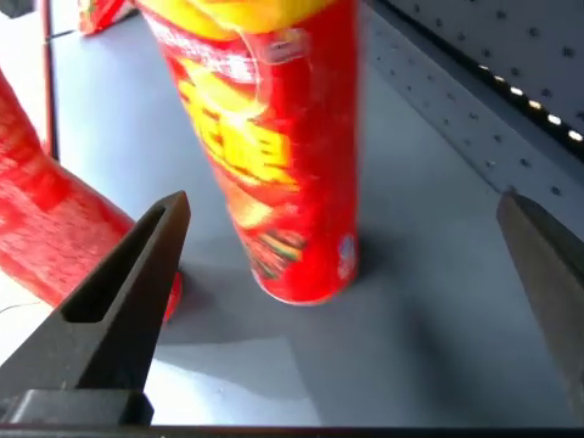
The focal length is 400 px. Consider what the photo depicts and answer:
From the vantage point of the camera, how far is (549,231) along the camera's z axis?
96mm

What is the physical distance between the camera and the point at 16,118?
0.132 meters

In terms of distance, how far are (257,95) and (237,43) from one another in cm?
1.7

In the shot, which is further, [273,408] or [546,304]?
[273,408]

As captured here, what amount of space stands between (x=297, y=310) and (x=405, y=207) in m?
0.104

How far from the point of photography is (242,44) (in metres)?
0.111

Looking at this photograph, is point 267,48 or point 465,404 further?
point 465,404

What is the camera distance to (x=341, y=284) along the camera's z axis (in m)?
0.234

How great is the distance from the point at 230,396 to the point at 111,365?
15.9 cm

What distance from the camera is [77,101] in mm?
390

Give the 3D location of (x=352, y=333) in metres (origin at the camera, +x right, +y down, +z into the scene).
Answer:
(0.035, 0.066, 0.228)

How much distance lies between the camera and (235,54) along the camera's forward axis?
0.114m

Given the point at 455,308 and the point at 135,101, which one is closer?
the point at 455,308

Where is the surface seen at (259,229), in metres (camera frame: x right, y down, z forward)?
(-0.015, 0.005, 0.185)

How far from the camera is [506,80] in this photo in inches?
9.84

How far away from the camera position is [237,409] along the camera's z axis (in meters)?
0.218

